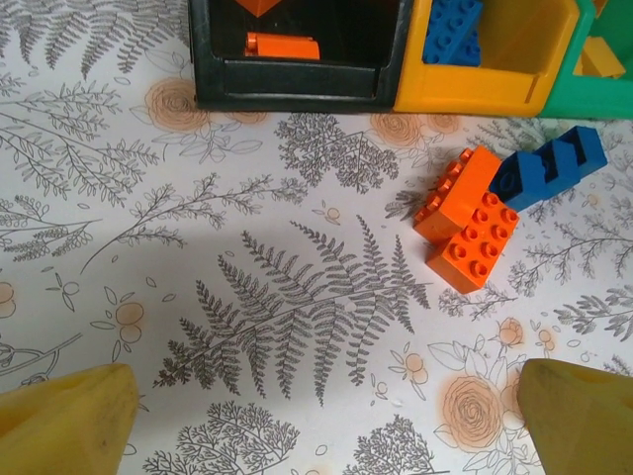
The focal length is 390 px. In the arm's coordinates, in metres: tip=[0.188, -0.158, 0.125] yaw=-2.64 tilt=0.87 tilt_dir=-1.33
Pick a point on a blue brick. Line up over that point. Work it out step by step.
Blue brick: pixel (519, 187)
Spot straight below the gripper: (261, 386)
Gap right in the image ≈ 0.159 m
Gap up in the image ≈ 0.121 m
Image right, in the arm's axes = (cos(yaw), sin(yaw)) = (cos(-2.64), sin(-2.64)) = (-0.877, -0.481)
Image up, in the arm's axes = (-sin(yaw), cos(yaw)) = (0.481, -0.877)
Move = gap right * image right + gap up * image up = 0.159 * (-0.877, -0.481) + 0.121 * (0.481, -0.877) = (-0.081, -0.183) m
New position = tip + move = (0.188, -0.158) + (-0.081, -0.183) = (0.107, -0.341) m
Length of the move = sqrt((-0.081)^2 + (-0.183)^2) = 0.200 m
Lined up already (within 0.02 m)? 0.200 >= 0.02, so no
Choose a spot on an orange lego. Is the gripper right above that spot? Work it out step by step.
Orange lego: pixel (449, 208)
Spot straight below the gripper: (261, 386)
Gap right in the image ≈ 0.101 m
Gap up in the image ≈ 0.096 m
Image right, in the arm's axes = (cos(yaw), sin(yaw)) = (cos(-2.64), sin(-2.64)) = (-0.877, -0.481)
Image up, in the arm's axes = (-sin(yaw), cos(yaw)) = (0.481, -0.877)
Move = gap right * image right + gap up * image up = 0.101 * (-0.877, -0.481) + 0.096 * (0.481, -0.877) = (-0.042, -0.133) m
New position = tip + move = (0.188, -0.158) + (-0.042, -0.133) = (0.146, -0.291) m
Length of the move = sqrt((-0.042)^2 + (-0.133)^2) = 0.139 m
Lined up (within 0.02 m)? 0.139 >= 0.02, so no
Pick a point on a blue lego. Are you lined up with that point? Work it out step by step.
Blue lego: pixel (584, 138)
Spot straight below the gripper: (261, 386)
Gap right in the image ≈ 0.223 m
Gap up in the image ≈ 0.168 m
Image right, in the arm's axes = (cos(yaw), sin(yaw)) = (cos(-2.64), sin(-2.64)) = (-0.877, -0.481)
Image up, in the arm's axes = (-sin(yaw), cos(yaw)) = (0.481, -0.877)
Move = gap right * image right + gap up * image up = 0.223 * (-0.877, -0.481) + 0.168 * (0.481, -0.877) = (-0.115, -0.255) m
New position = tip + move = (0.188, -0.158) + (-0.115, -0.255) = (0.073, -0.413) m
Length of the move = sqrt((-0.115)^2 + (-0.255)^2) = 0.280 m
Lined up (within 0.02 m)? 0.280 >= 0.02, so no
